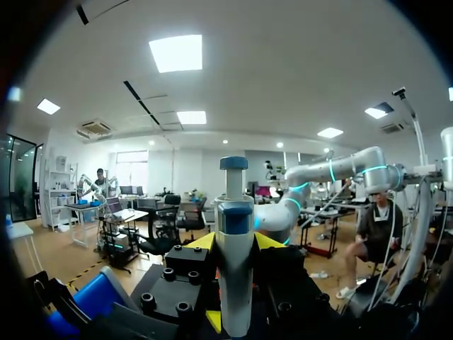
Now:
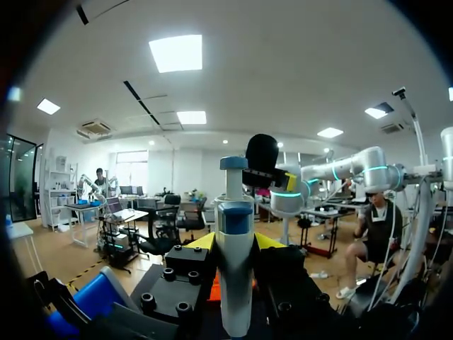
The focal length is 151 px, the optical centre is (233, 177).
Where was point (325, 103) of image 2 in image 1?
[325, 103]
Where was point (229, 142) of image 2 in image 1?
[229, 142]
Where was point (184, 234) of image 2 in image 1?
[184, 234]
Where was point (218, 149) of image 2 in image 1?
[218, 149]
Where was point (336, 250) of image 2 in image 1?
[336, 250]
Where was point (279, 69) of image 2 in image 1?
[279, 69]
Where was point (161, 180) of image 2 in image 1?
[161, 180]
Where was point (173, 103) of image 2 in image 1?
[173, 103]
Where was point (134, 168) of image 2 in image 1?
[134, 168]
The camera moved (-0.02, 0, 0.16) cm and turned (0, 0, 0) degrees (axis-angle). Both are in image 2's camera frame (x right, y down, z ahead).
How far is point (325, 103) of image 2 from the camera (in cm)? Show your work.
In image 1: (325, 103)
Lens distortion: too large to triangulate
Estimated depth ≈ 219.7 cm
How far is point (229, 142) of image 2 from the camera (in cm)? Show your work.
In image 1: (229, 142)
Lens distortion: small
With the camera's turn undone = (229, 142) rotated by (0, 0, 0) degrees = (229, 142)
Shift in x = 229 - 229 = 0 px, too small to triangulate
Estimated depth ≈ 462.5 cm
